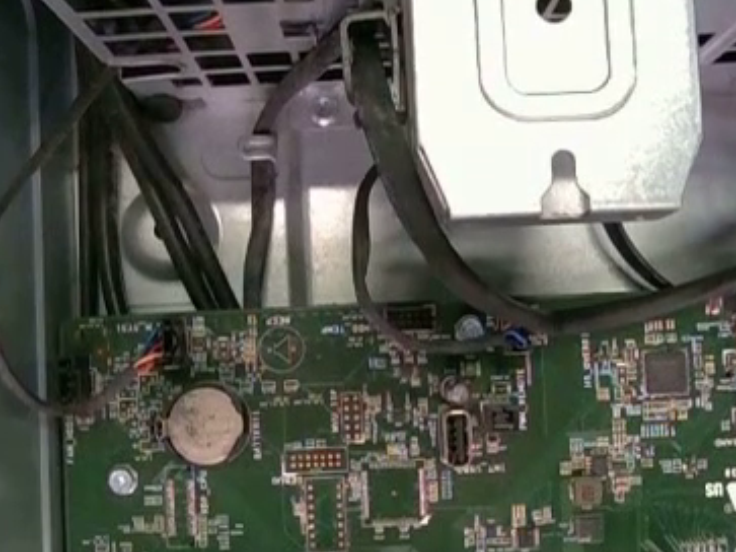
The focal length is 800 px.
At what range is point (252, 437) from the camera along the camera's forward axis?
0.21 m

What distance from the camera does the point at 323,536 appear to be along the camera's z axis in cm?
21.0

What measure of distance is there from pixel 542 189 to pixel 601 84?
0.02m

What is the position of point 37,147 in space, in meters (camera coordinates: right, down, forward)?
(-0.087, -0.034, 0.213)

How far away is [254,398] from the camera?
213 millimetres

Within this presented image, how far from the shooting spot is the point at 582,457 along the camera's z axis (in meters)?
0.21

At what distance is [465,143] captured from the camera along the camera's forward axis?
5.33 inches

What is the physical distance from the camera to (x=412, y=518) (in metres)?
0.21

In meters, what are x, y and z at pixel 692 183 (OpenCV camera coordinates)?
(0.093, -0.026, 0.230)

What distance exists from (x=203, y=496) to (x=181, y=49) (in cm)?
11.5

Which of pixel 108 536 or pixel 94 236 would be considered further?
pixel 94 236

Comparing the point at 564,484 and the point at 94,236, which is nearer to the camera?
the point at 564,484

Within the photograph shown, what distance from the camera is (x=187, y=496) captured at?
21.1 centimetres

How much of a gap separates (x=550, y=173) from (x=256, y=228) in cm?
11.5

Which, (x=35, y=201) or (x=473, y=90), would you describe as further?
(x=35, y=201)

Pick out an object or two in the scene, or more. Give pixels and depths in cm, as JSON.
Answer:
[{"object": "silver metal drive cage", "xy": [548, 5], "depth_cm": 13.8}]

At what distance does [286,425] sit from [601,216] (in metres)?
0.11

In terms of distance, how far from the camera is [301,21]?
7.30 inches
